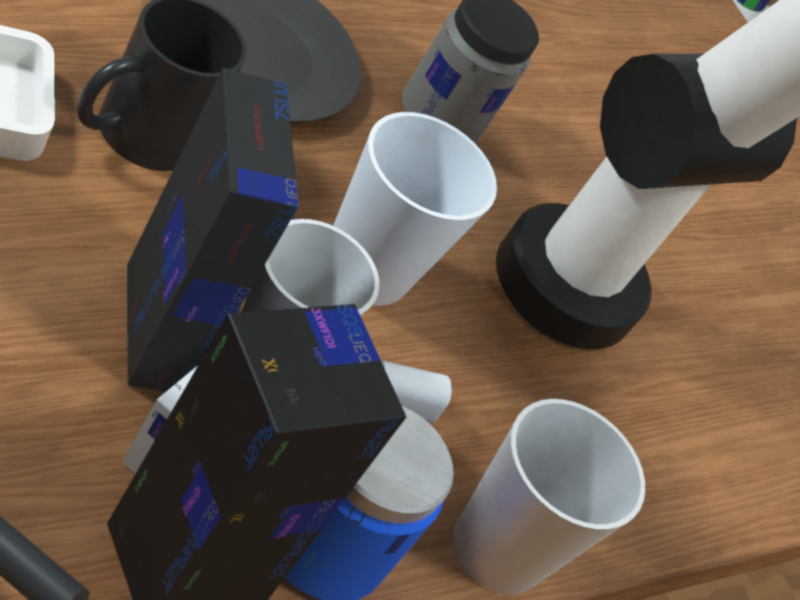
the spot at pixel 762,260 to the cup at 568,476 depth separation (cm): 32
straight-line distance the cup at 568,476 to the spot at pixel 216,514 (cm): 28
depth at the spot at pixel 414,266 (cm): 105
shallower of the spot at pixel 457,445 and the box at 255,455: box at 255,455
